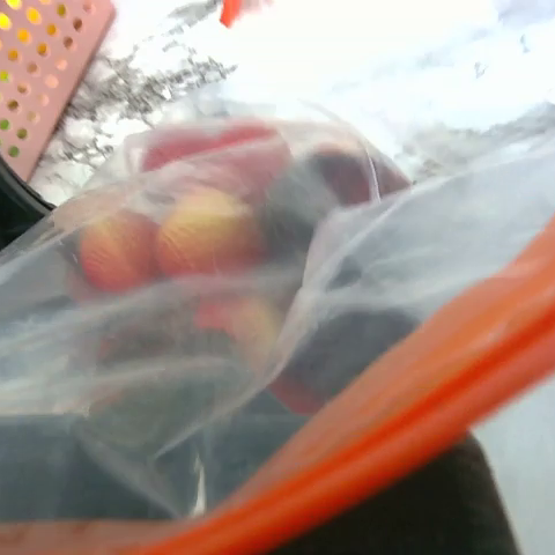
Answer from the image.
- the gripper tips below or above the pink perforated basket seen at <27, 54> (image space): below
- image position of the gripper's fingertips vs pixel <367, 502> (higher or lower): higher
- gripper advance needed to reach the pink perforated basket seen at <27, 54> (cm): 23.7
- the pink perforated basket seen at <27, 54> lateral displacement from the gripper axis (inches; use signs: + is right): -4.9
